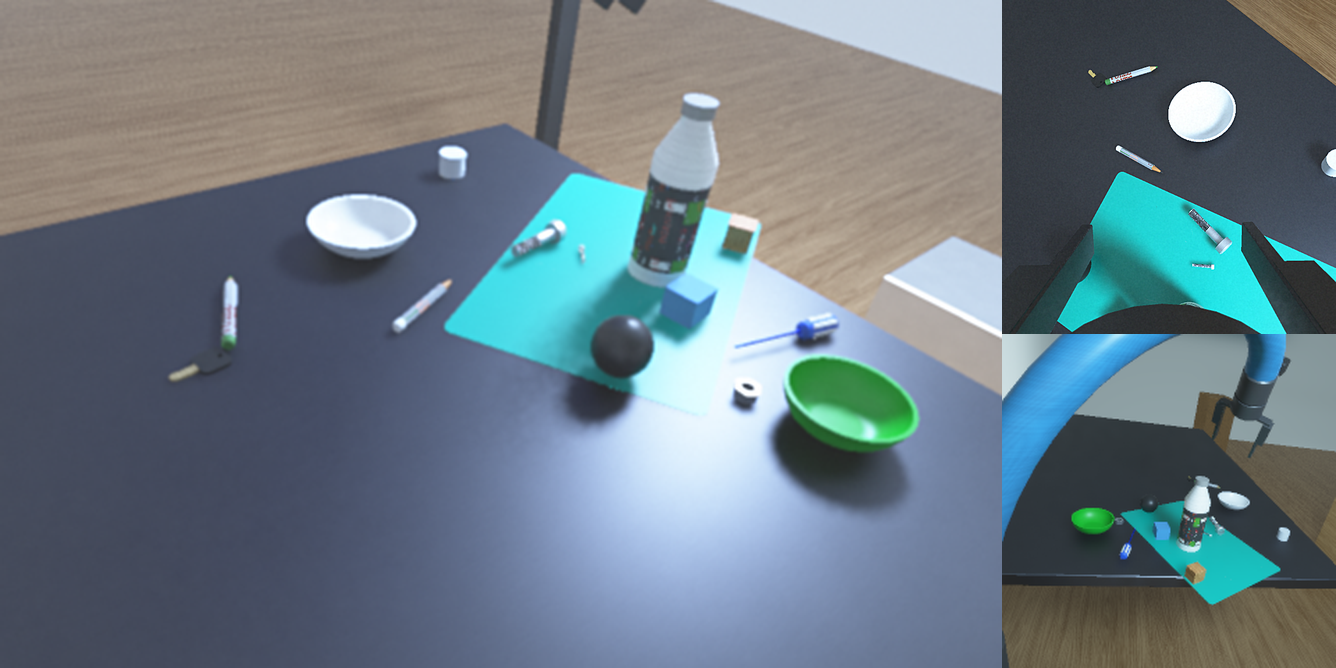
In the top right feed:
What's the range from the camera to the bowl @ 1202,111? [metres] Return JSON.
=> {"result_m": 0.454}
At what distance from the camera does the bolt @ 1203,265 appear? [metres] Return JSON.
=> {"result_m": 0.377}
How far would I have to move to get from the bolt @ 1203,265 to the spot at 1287,239 in a straight line? [metres] Return JSON.
=> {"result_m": 0.114}
From this vantage point, how far off is the pencil @ 1137,159? [metres] Return JSON.
=> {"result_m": 0.447}
Pick the nearer of the spot at 1298,246 and the key @ 1097,78. Return JSON.
=> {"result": "spot at 1298,246"}
Report the depth value at the spot at 1282,12. [metres] Return JSON.
=> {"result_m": 1.457}
